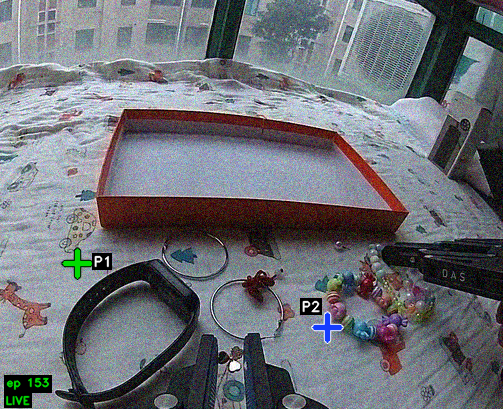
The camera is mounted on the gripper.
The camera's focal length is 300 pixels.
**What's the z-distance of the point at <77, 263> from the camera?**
About 18.8 cm.

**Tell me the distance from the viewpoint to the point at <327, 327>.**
About 19.3 cm.

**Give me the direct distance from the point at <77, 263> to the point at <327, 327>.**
About 18.4 cm.

